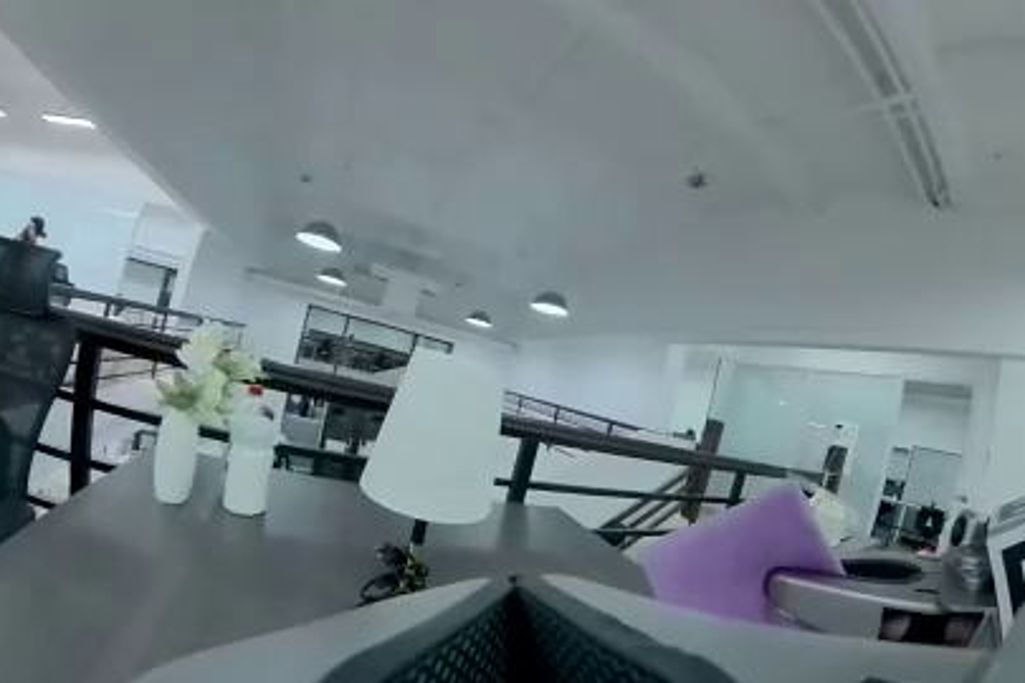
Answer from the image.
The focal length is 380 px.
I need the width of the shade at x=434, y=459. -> The shade at x=434, y=459: about 13 centimeters.
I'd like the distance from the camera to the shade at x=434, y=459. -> Approximately 39 centimeters.
